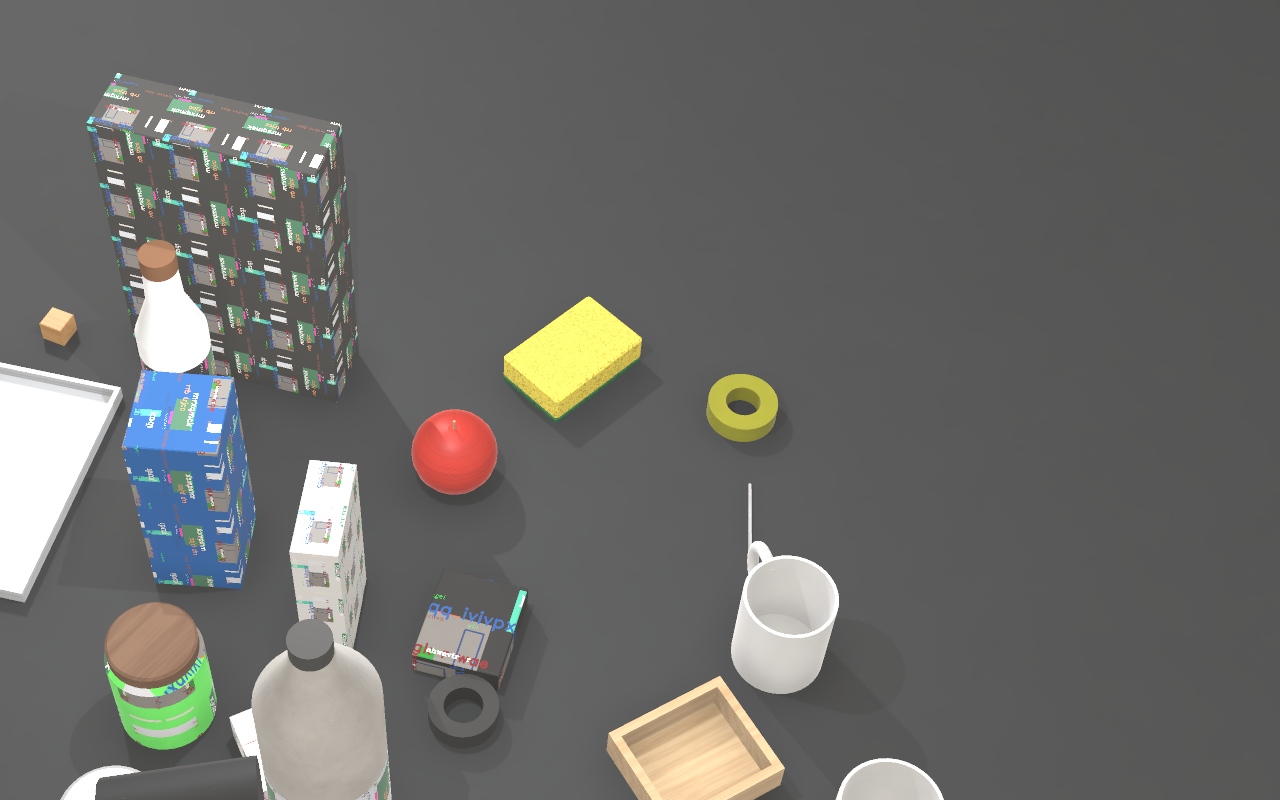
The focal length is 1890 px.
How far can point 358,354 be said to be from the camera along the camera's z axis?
5.763ft

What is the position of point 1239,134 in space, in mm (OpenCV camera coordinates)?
(641, -284, 2022)

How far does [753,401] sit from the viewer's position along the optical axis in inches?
68.83

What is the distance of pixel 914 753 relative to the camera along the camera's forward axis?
60.76 inches

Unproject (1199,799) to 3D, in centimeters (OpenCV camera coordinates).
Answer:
(45.4, 32.4, 153.6)

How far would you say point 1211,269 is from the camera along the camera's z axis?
1.898m

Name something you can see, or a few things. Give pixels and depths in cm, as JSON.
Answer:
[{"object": "tray", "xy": [696, 750], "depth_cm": 152.8}]

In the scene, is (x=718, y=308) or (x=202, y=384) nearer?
(x=202, y=384)

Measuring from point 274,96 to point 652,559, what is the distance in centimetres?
67.5

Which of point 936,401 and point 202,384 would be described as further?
point 936,401

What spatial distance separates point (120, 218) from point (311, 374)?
220mm

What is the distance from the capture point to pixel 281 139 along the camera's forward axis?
1.509 metres

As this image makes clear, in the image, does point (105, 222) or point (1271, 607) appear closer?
point (1271, 607)

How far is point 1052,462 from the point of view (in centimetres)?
173.5

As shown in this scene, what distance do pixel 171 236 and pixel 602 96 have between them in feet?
1.849

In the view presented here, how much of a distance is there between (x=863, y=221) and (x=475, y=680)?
2.155 feet

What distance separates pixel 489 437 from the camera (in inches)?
64.53

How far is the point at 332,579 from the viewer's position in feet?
4.753
